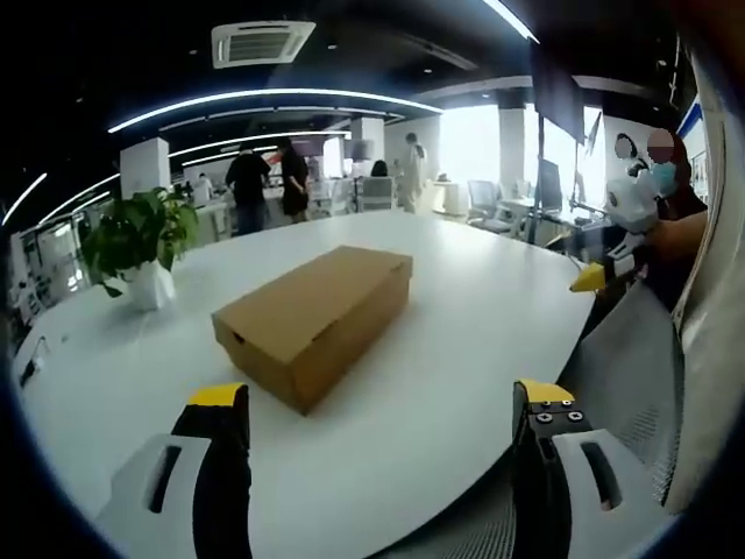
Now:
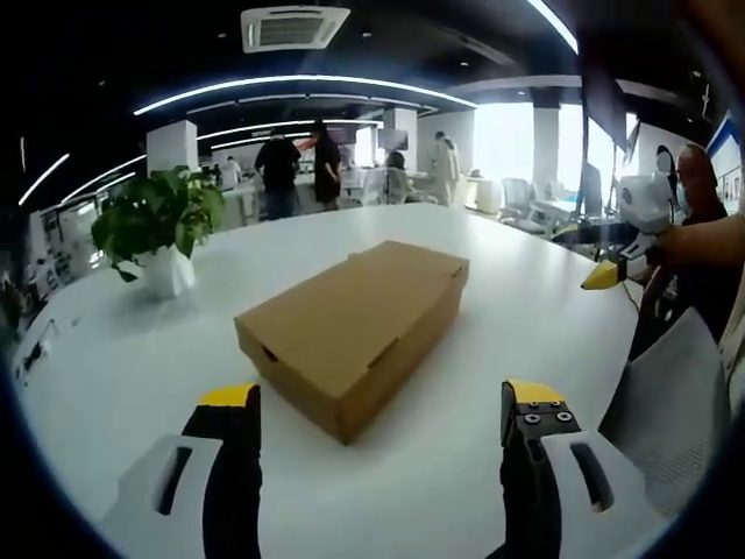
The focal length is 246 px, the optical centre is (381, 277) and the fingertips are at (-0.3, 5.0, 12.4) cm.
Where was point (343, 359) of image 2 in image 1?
[294, 335]
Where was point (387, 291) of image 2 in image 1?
[335, 285]
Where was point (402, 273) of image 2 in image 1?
[350, 270]
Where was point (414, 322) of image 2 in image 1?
[353, 306]
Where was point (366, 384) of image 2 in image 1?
[312, 355]
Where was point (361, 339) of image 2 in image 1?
[309, 321]
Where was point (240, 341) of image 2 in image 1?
[216, 334]
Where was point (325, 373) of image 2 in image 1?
[279, 346]
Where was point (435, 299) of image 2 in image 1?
[373, 288]
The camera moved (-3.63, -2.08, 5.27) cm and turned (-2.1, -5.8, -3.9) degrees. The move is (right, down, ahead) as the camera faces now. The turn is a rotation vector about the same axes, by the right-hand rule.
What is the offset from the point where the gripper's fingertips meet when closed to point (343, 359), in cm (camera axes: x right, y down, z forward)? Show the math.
Match in image 1: (294, 335)
Lens distortion: small
With the camera's turn undone = (294, 335) rotated by (2.1, 5.8, 3.9) degrees = (318, 319)
Shift in y = 319 - 359 = -40 px
Pixels from centre = 319 - 277 = 42 px
Depth = (focal length * move down - pixels from centre * move ahead) / shift = (246 * (-2.08) - 42 * 5.27) / (-40) = (-511.68 - 221.34) / (-40) = -733.02 / (-40) = 18.3 cm
Right of the camera ≈ -3.0 cm
Down from the camera ≈ 6.3 cm
Offset = (right, down, depth) - fingertips = (-3.0, 6.3, 18.3) - (-0.3, 5.0, 12.4) = (-2.7, 1.3, 5.9) cm
Would closing now pinch that exact spot? no
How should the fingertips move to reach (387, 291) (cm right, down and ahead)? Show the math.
Match in image 1: (335, 285)
Lens distortion: small
With the camera's turn undone = (335, 285) rotated by (2.1, 5.8, 3.9) degrees = (360, 274)
Shift in x = 360 - 387 = -27 px
Pixels from centre = 360 - 381 = -21 px
Depth = (focal length * move right - pixels from centre * move ahead) / shift = (246 * (-3.63) - (-21) * 5.27) / (-27) = (-892.98 - (-110.67)) / (-27) = -782.31 / (-27) = 29.0 cm
Right of the camera = (x - centre x) * depth / focal length = (387 - 381) * 29.0 / 246 = 0.7 cm
Down from the camera = (y - centre y) * depth / focal length = (291 - 277) * 29.0 / 246 = 1.7 cm
Offset = (right, down, depth) - fingertips = (0.7, 1.7, 29.0) - (-0.3, 5.0, 12.4) = (1.0, -3.3, 16.6) cm
Would closing now pinch that exact spot? no
